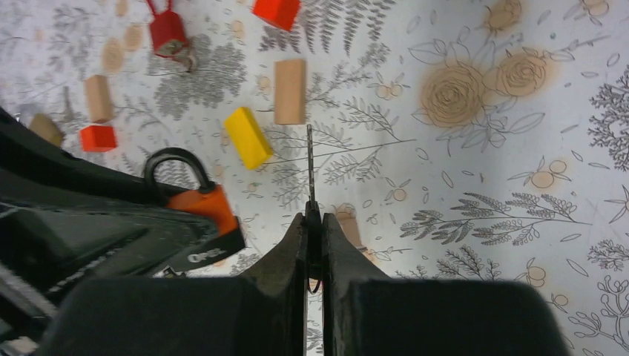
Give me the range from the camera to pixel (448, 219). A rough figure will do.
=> about 22 centimeters
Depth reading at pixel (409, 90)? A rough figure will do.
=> about 23 centimeters
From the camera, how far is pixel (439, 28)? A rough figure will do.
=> about 22 centimeters
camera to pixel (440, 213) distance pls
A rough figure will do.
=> about 23 centimeters
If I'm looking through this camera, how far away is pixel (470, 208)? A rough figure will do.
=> about 22 centimeters
